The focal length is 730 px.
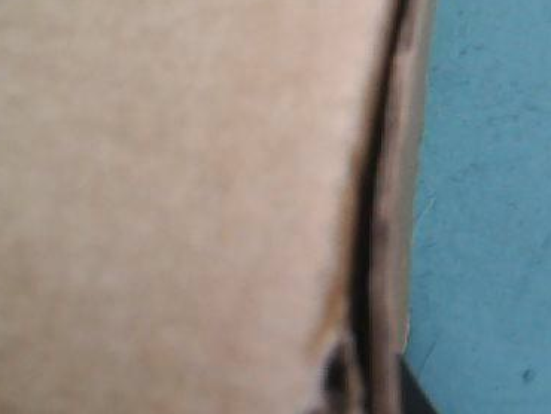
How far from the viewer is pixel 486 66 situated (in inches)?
10.76

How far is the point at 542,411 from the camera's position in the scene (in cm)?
23.1

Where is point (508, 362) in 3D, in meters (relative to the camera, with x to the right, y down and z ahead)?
(0.077, 0.051, 0.237)

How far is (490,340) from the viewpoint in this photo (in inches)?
9.47

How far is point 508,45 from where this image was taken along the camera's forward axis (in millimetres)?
275

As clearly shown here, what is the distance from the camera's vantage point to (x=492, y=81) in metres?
0.271

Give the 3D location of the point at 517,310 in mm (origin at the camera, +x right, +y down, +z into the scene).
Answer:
(81, 35, 242)

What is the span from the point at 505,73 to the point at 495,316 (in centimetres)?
9.2

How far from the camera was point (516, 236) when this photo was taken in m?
0.251

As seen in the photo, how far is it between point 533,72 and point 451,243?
2.91 inches

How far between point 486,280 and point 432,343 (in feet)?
0.094

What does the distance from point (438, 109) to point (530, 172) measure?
0.135 feet

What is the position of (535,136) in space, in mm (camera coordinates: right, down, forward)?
(94, -26, 261)

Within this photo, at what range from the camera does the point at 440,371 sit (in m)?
0.240

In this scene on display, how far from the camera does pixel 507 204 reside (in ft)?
0.835

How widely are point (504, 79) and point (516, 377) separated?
0.110m

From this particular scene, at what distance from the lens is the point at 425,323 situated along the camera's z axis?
24.6 centimetres

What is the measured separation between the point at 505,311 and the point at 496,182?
47mm
